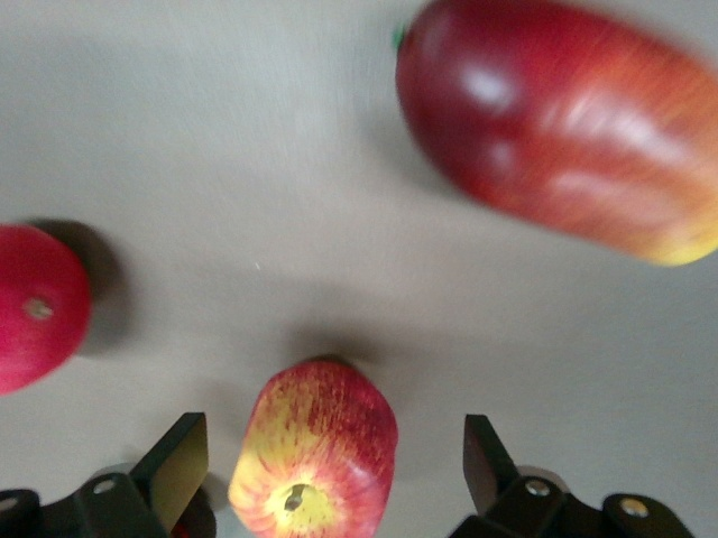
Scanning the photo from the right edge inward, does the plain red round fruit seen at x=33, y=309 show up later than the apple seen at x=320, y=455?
yes

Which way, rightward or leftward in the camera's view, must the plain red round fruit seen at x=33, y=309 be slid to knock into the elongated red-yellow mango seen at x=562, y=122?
rightward

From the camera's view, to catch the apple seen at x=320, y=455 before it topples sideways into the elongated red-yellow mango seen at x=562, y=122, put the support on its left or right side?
right

